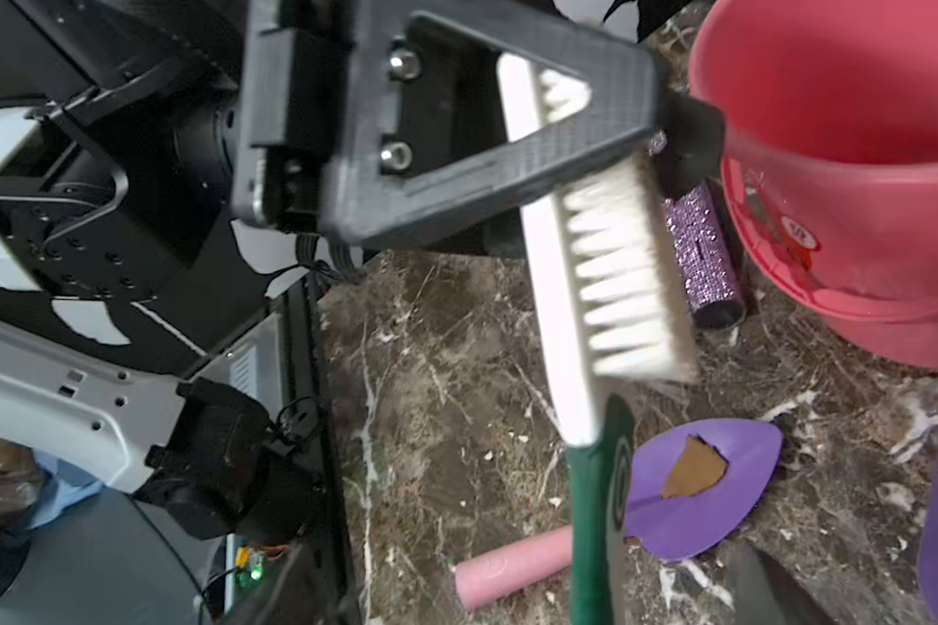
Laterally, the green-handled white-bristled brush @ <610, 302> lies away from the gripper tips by 0.020 metres right.
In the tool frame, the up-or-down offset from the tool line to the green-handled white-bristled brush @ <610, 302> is 0.020 metres up.
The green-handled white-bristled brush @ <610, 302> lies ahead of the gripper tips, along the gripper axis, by 0.047 metres.
